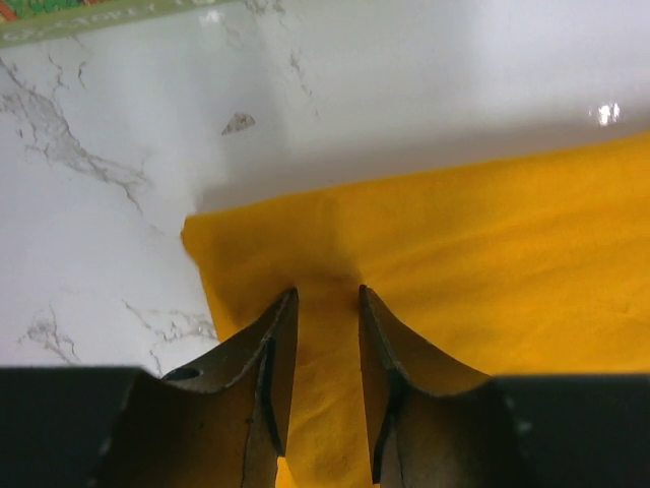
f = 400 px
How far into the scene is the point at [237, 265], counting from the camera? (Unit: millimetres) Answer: About 146 mm.
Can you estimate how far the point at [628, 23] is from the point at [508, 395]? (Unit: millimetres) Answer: About 154 mm.
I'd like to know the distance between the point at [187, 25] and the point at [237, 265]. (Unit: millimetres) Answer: About 80 mm.
